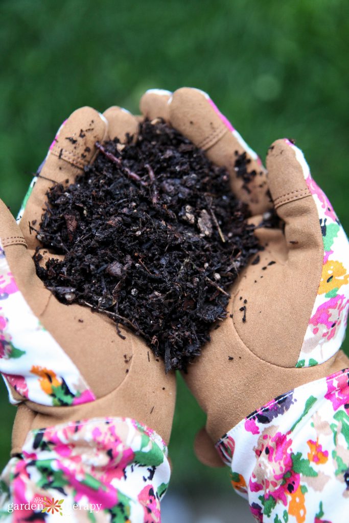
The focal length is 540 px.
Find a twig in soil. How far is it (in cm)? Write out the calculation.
Pixel: (119, 164)
Opposite edges: (95, 144), (145, 184)
Size in the image = √((145 - 95)² + (184 - 144)²) = 64 px
Physical size ≈ 3.5 cm
Depth = focal length × physical size / size in the image = 540 × 3.5 / 64 = 29.5 cm
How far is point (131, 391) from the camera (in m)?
0.257
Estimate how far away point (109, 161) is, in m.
0.298
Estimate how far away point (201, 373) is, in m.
0.281
